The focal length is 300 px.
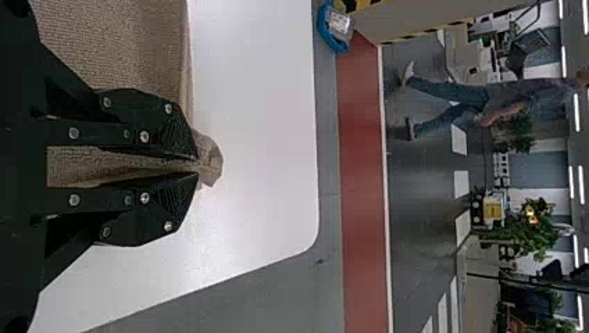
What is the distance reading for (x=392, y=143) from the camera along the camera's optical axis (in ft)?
10.145

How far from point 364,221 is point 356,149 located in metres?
0.596

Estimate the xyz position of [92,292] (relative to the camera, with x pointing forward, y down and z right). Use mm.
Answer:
(204, 87, -141)

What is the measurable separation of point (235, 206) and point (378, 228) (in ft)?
8.403

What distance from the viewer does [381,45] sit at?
2974 millimetres

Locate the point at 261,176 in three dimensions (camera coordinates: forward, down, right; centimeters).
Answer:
(34.4, 1.3, -4.2)

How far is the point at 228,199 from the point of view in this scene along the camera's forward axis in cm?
30.3

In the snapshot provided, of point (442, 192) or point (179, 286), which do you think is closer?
point (179, 286)

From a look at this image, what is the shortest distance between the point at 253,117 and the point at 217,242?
0.460 feet

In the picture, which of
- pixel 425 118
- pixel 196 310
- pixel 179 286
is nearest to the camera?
pixel 179 286

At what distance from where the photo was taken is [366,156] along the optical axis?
254.1 centimetres

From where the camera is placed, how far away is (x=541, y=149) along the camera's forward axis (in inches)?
476.58

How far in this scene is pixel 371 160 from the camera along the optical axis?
2.629 m

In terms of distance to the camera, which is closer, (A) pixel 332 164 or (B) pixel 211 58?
(B) pixel 211 58

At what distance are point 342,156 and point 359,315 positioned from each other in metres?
1.236

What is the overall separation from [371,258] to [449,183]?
3.650 metres

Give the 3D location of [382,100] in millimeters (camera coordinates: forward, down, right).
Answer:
(2926, -628, 812)

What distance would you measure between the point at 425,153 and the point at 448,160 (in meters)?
1.613

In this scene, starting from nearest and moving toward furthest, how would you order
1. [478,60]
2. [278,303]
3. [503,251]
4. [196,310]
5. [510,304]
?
1. [196,310]
2. [278,303]
3. [478,60]
4. [503,251]
5. [510,304]

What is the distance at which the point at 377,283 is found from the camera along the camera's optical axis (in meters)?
2.614

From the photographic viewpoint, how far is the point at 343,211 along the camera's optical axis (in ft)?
7.124

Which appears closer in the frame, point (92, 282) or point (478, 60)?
point (92, 282)

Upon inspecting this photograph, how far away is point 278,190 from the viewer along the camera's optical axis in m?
0.364
